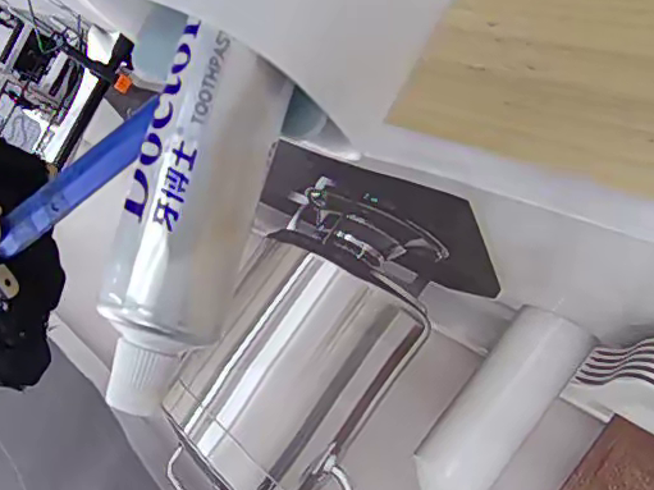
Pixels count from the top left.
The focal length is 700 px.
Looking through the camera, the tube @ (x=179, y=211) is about 17.0cm away.
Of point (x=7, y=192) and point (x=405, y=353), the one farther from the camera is point (x=405, y=353).
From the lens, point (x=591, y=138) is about 46.0cm away.
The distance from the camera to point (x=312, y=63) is 18.1cm.
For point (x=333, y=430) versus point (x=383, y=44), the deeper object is point (x=333, y=430).
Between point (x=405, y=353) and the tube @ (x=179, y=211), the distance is 48.2cm.
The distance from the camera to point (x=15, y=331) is 27.2cm.
